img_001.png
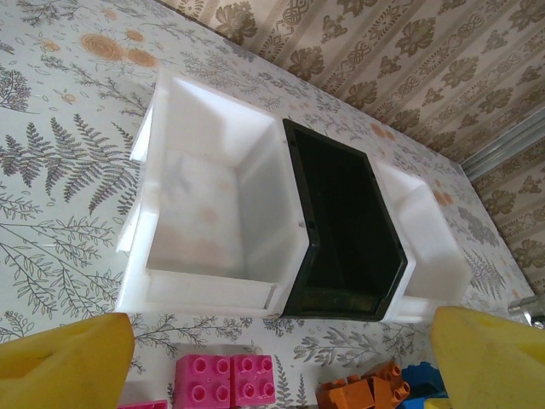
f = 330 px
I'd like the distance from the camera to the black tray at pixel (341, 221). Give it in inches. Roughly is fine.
Somewhere near 15 in.
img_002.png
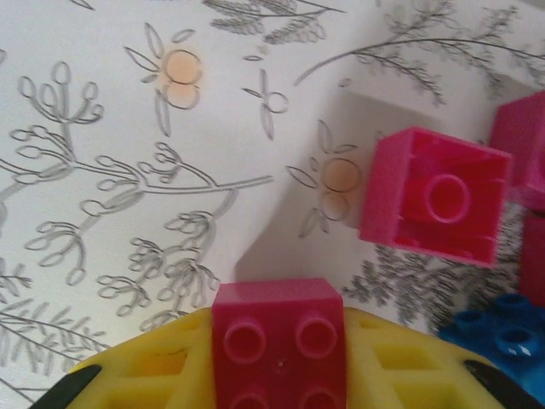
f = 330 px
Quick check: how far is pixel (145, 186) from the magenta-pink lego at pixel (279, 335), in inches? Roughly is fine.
Around 2 in.
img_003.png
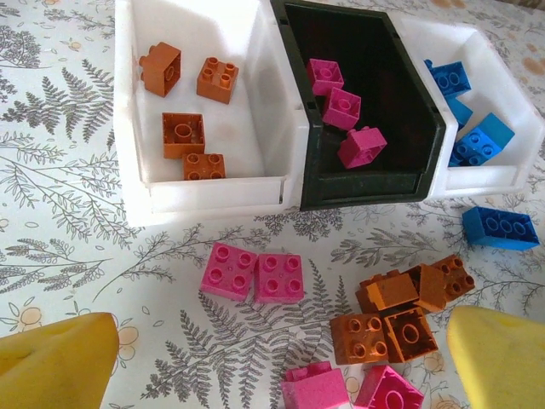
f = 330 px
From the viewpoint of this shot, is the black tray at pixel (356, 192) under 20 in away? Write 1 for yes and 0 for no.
1
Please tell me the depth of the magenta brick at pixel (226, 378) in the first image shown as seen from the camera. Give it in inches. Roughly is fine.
Its depth is about 9 in.
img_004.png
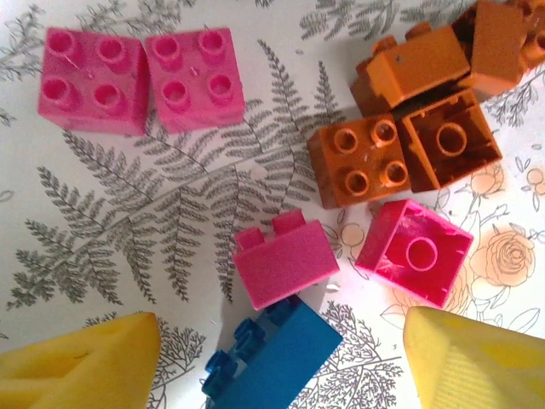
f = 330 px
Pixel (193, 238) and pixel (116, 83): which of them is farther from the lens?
Pixel (193, 238) is farther.
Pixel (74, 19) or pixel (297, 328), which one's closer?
Pixel (297, 328), I think.
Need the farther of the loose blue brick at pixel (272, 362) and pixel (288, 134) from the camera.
Pixel (288, 134) is the farther one.
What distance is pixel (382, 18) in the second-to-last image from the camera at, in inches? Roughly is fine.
Depth: 12 in.
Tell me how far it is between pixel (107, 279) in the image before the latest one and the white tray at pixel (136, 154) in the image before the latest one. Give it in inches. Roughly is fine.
Estimated: 3 in.
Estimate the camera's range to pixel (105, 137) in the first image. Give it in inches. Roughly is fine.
Estimated at 12 in.
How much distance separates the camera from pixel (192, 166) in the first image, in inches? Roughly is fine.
About 13 in from the camera.
